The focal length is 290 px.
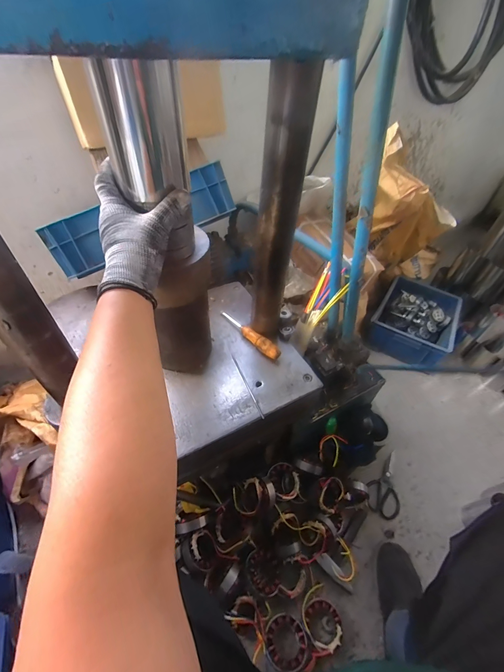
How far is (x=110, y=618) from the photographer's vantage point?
142mm

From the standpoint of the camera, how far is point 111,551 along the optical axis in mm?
157

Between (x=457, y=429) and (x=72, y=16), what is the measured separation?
1253mm

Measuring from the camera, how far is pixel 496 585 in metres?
0.377

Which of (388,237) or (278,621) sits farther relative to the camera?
(388,237)

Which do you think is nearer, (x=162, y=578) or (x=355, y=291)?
(x=162, y=578)

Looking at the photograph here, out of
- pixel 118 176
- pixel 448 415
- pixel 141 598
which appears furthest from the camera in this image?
pixel 448 415

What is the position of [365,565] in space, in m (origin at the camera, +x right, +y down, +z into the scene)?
(0.286, 0.578, 0.726)

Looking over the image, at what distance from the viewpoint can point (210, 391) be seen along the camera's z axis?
1.840ft

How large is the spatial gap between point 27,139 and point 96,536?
908mm

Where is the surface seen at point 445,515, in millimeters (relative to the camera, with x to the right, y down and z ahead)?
(553, 514, 825)

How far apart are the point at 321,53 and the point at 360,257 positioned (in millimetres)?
338

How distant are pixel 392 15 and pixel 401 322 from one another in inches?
41.67

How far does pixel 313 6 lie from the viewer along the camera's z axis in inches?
10.06

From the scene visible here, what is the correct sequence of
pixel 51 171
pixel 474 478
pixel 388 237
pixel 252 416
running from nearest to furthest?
pixel 252 416
pixel 51 171
pixel 474 478
pixel 388 237

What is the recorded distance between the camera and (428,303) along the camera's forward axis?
1.259m

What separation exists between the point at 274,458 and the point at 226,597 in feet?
0.983

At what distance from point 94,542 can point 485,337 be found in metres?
1.437

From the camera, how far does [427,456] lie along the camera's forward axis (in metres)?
0.939

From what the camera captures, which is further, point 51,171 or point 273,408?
point 51,171

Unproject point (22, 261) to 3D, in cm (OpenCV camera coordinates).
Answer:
(-67.0, -21.8, 83.9)

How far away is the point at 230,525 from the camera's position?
2.312 feet

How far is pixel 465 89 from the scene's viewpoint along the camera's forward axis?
115.6 cm
